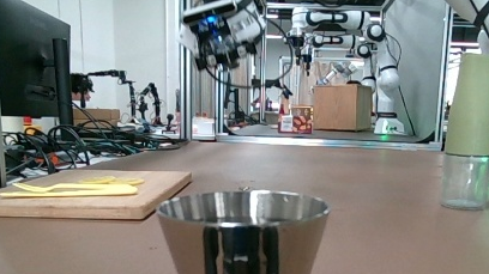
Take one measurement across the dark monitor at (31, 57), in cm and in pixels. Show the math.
Real size ≈ 31.6 cm
Endpoints: (30, 5), (33, 116)
Size in pixels = √((33 - 30)² + (116 - 5)²) = 111 px
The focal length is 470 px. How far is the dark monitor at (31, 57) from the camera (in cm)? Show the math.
Depth = focal length · real size / size in pixels = 470 · 31.6 / 111 = 133.8 cm
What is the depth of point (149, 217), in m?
0.597
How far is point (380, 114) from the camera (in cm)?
303.7
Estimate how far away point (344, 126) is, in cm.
330.3
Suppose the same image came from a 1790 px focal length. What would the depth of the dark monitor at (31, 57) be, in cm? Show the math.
Depth = focal length · real size / size in pixels = 1790 · 31.6 / 111 = 509.6 cm
